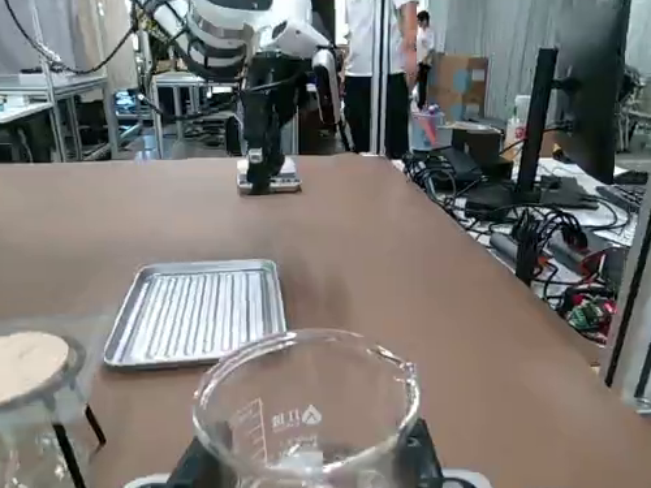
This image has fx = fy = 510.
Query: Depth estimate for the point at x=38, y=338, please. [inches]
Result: 14.1
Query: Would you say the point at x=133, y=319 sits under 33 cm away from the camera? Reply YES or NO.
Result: NO
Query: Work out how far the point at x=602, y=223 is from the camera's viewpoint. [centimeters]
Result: 100.4
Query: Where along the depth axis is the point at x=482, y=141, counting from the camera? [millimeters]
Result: 1311
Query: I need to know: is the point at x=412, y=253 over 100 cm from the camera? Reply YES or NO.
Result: NO
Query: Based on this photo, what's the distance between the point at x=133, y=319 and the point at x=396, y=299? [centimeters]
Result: 33.5
